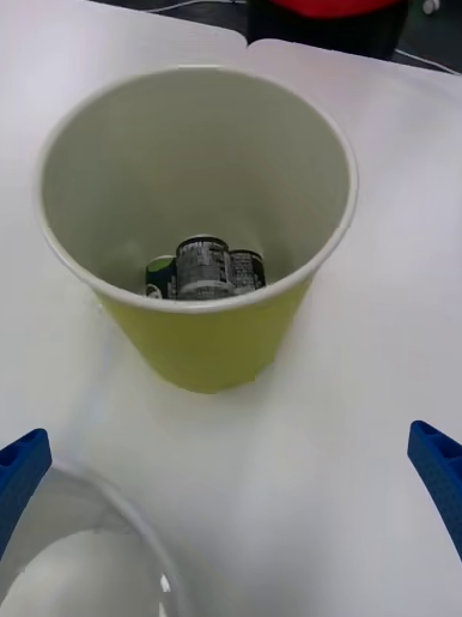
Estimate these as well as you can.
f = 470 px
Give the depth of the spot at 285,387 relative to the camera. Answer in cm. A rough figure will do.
About 47 cm
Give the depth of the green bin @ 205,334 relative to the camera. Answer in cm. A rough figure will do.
About 30 cm
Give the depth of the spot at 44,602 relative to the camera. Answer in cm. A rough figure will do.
About 39 cm
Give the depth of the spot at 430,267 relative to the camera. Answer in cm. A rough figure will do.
About 53 cm
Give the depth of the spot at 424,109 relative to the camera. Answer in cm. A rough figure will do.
About 65 cm
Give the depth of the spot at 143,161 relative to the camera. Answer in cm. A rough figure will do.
About 40 cm
